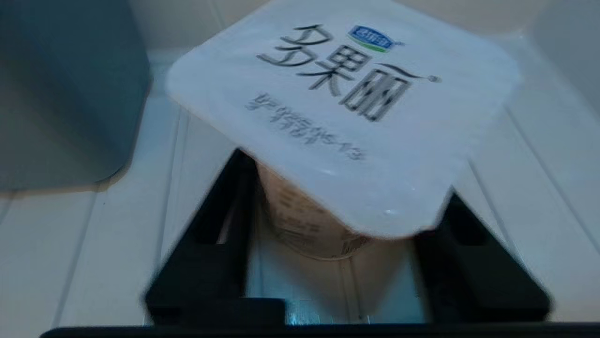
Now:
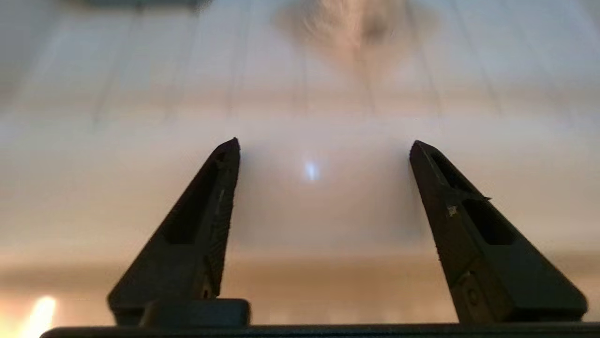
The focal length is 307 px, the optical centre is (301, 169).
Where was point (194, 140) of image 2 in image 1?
out of view
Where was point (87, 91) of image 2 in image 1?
out of view
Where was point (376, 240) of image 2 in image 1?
out of view
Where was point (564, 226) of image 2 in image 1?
out of view
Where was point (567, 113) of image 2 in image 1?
out of view
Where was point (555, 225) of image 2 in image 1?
out of view
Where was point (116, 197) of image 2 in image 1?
out of view
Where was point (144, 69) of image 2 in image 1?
out of view
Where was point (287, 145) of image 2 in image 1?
out of view
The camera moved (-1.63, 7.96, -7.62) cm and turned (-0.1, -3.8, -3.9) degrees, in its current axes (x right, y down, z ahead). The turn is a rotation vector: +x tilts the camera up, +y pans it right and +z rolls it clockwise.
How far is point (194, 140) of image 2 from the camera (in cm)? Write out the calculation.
Same point in image 1: out of view, so can't triangulate
Depth by eye ≈ 16.5 cm
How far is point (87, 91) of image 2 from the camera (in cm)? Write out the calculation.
Same point in image 1: out of view, so can't triangulate
Depth by eye ≈ 18.1 cm
